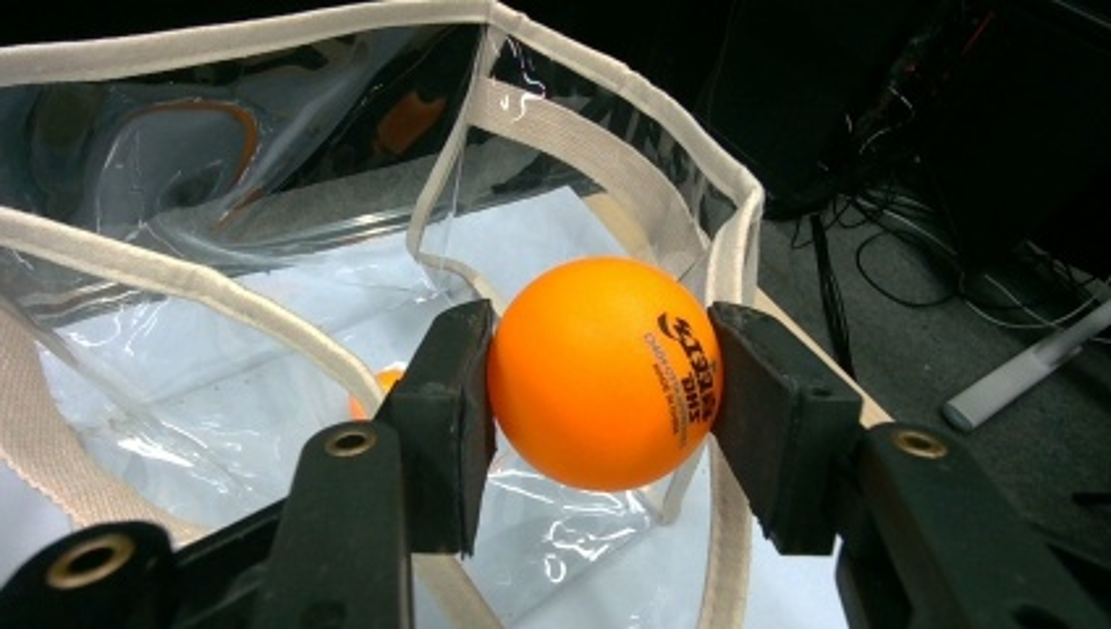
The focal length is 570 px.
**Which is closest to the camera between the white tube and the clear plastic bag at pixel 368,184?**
The clear plastic bag.

